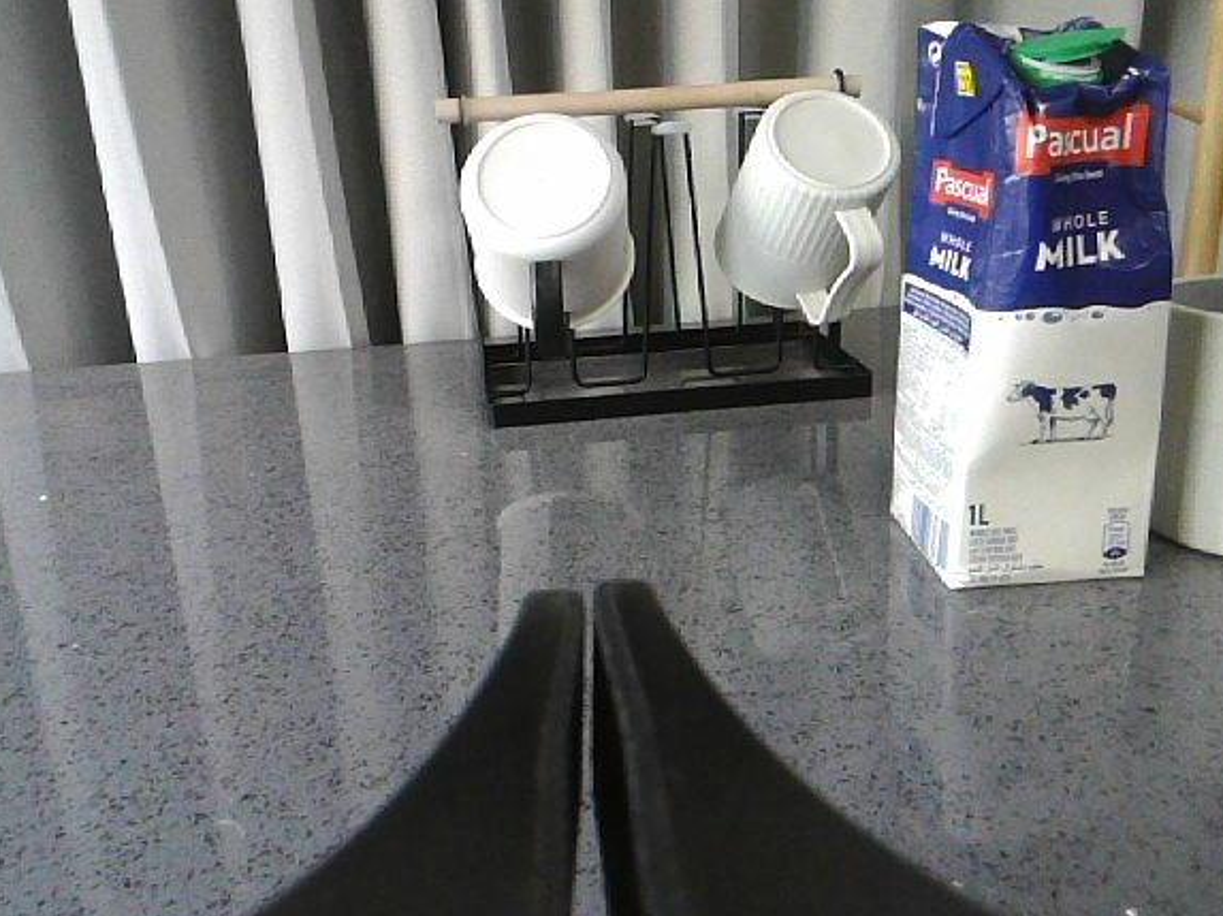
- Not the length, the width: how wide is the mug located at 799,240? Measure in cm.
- ~8.1cm.
